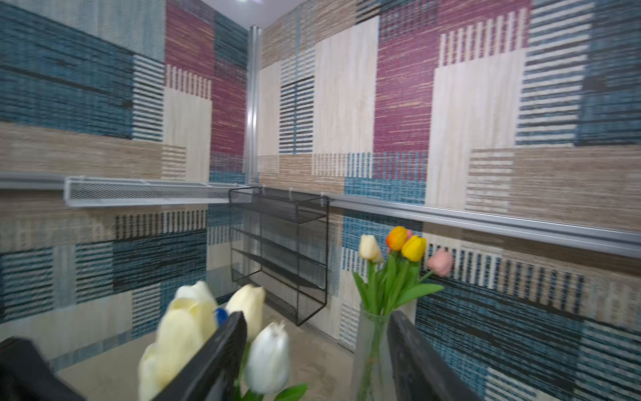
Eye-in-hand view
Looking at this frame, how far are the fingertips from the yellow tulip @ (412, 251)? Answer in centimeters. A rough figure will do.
~35 centimeters
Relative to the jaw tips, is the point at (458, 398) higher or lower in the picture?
lower
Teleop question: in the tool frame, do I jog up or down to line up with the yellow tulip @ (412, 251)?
down
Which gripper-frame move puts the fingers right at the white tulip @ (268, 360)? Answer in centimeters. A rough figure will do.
4 centimeters left, 9 centimeters down, 4 centimeters forward
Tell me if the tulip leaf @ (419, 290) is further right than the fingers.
yes
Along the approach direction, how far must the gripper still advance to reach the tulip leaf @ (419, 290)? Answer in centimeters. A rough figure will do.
~23 centimeters
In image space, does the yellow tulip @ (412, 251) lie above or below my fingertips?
above
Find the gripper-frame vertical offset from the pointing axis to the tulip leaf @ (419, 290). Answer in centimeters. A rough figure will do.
23 centimeters down
